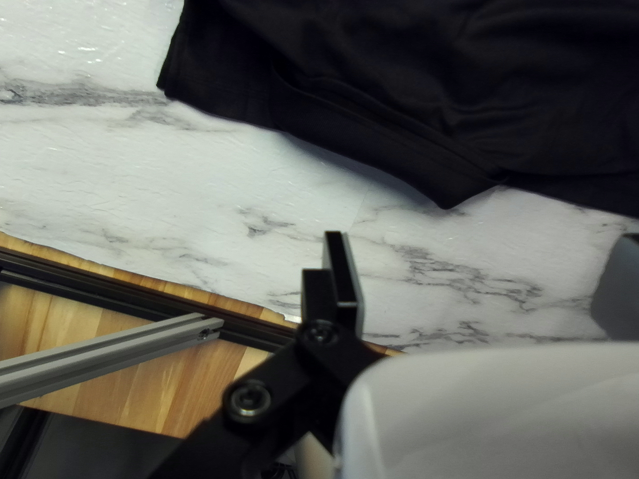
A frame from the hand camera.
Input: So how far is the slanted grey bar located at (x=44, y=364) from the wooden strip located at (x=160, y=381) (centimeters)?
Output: 17.4 centimeters
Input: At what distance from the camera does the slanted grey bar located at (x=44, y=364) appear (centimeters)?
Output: 27.7 centimeters
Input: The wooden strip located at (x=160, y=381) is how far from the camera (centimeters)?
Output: 43.9 centimeters
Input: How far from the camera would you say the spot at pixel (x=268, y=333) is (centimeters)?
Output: 42.1 centimeters
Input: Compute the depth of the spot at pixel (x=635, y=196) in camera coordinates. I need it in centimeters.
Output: 44.4 centimeters
